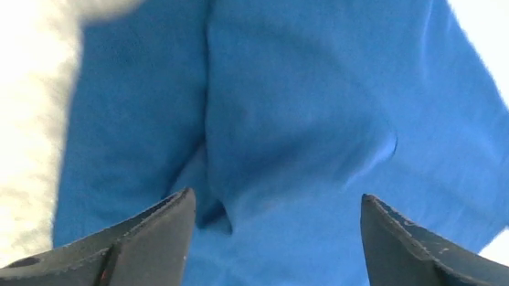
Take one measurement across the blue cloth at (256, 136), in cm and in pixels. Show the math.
True span ≈ 32.4 cm
Edges: (55, 240), (462, 32)
Span in the image = √((462 - 55)² + (240 - 32)²) = 457 px
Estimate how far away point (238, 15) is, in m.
0.194
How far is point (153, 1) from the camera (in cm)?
17.3
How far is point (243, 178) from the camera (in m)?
0.232
